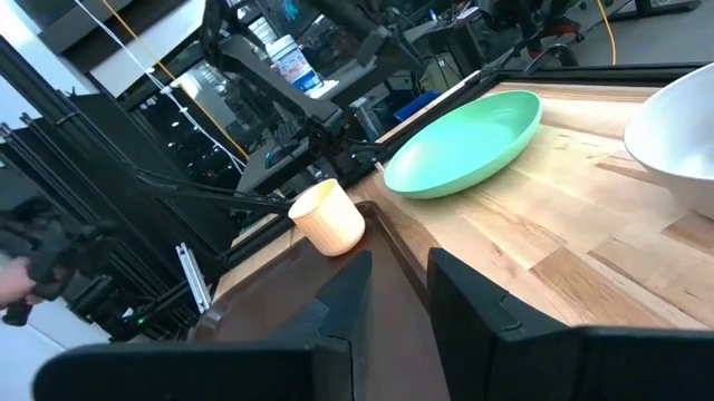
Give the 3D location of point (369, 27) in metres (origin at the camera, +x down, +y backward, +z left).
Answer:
(-0.266, -0.553, -0.010)

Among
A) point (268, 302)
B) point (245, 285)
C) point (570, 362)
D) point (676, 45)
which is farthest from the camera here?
point (676, 45)

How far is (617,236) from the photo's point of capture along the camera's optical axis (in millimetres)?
298

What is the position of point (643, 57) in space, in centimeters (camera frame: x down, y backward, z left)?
(-91.2, -227.4, -178.3)

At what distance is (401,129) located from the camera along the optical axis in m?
0.822

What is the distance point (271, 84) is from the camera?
0.711 meters

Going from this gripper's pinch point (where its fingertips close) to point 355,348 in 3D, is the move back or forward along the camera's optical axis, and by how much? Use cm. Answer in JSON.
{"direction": "back", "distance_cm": 4.7}

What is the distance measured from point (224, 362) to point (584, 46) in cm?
369.9

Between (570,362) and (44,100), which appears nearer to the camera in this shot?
(570,362)

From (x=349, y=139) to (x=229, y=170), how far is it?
120.57 inches

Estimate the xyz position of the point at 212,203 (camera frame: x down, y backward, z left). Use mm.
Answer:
(6, -798, 333)

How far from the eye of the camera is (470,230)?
418mm

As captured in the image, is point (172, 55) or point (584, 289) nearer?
point (584, 289)

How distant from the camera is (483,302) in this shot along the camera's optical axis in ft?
0.231

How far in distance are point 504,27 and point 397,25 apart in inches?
93.08

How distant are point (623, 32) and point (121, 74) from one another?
13.382 feet

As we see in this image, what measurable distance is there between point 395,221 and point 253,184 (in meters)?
0.675

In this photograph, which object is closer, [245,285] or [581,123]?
[581,123]

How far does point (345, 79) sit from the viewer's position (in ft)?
3.738

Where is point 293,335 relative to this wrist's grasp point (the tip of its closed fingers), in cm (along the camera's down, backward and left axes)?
(0.3, 5.1, 2.2)

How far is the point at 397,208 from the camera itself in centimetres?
56.7

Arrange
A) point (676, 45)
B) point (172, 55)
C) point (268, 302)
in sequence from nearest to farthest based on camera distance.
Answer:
point (268, 302), point (676, 45), point (172, 55)

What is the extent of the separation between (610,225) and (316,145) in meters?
0.544

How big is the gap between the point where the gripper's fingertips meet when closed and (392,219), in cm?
43.8

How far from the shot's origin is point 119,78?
9.978ft

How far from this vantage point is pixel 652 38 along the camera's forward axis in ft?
7.905

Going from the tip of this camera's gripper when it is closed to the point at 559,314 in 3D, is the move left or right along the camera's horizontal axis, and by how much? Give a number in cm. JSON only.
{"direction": "right", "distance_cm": 13.9}
